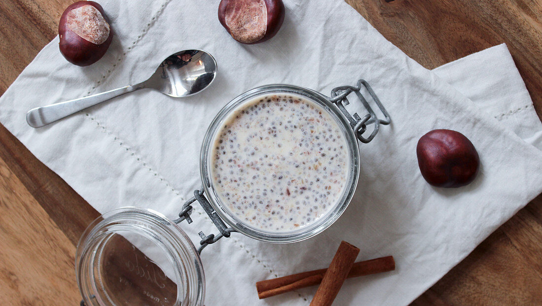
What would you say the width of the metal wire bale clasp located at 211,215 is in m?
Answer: 0.031
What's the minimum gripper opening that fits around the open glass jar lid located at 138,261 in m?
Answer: 0.083
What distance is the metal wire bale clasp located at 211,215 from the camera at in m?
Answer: 0.380
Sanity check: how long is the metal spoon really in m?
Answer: 0.131
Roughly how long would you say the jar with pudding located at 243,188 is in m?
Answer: 0.217
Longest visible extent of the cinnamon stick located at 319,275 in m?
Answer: 0.092
